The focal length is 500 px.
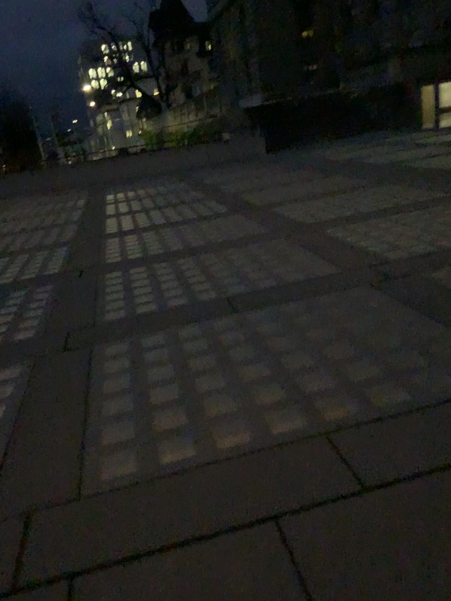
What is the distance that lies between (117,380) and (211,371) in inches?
23.4

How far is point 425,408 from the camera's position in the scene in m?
2.36

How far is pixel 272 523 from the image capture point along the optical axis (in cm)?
183

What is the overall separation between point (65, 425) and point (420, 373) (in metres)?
1.93

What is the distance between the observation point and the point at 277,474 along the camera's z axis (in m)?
2.09

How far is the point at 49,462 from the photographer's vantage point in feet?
7.86

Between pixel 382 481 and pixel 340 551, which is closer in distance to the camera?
pixel 340 551

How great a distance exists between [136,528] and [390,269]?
3.24 meters

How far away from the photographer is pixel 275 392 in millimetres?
2732

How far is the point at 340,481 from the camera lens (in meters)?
1.99

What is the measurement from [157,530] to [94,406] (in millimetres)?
1130

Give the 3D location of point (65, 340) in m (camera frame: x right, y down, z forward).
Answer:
(-1.23, 0.36, 3.88)

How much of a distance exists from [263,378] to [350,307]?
1152 millimetres

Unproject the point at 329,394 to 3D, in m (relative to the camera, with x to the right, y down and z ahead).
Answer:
(0.55, 0.53, 2.63)

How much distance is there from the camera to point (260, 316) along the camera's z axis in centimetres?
380

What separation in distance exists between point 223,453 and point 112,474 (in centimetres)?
50

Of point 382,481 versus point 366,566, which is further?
point 382,481

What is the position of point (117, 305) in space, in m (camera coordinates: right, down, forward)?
(-0.96, 0.10, 4.49)

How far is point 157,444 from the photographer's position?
242cm

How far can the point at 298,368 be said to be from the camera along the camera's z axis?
2949 millimetres
